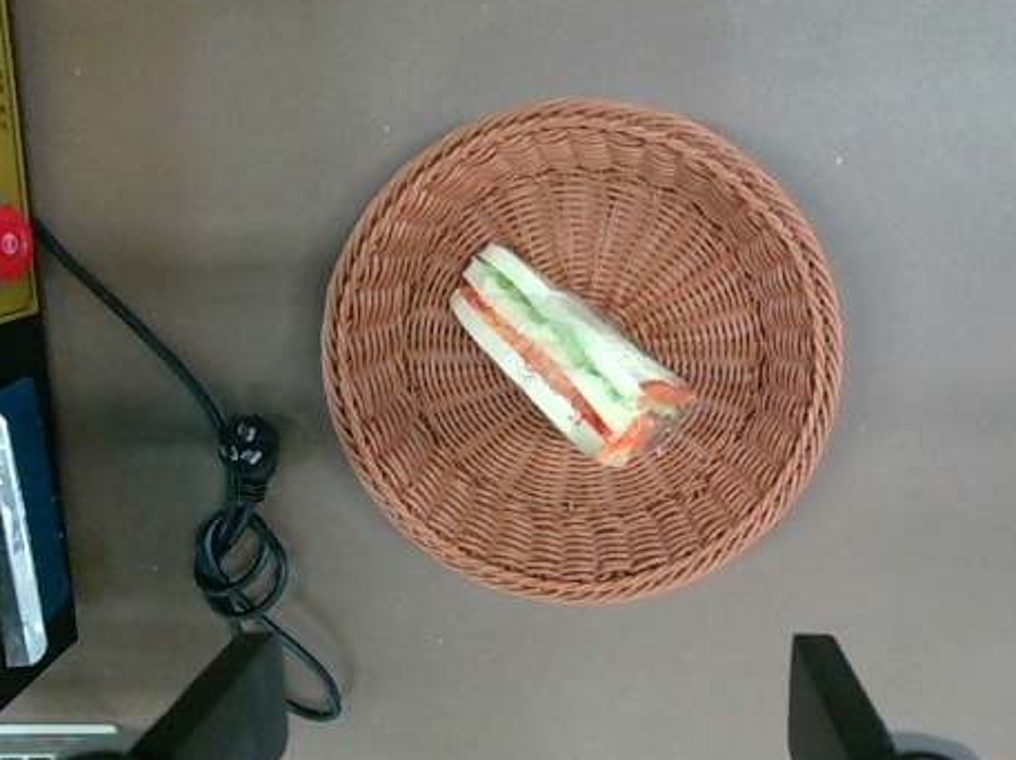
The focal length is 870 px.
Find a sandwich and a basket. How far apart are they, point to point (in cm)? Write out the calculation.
Sandwich: at (565, 354), depth ≈ 44.0 cm
Basket: at (401, 447), depth ≈ 52.3 cm
Gap across the image ≈ 11.8 cm
Depth gap = 52.3 - 44.0 = 8.3 cm
Straight-line distance = √(gap across the image² + depth gap²) = √(11.8² + 8.3²) = 14.4 cm
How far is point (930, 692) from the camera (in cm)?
60.6
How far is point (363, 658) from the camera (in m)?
0.600
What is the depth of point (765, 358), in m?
0.523
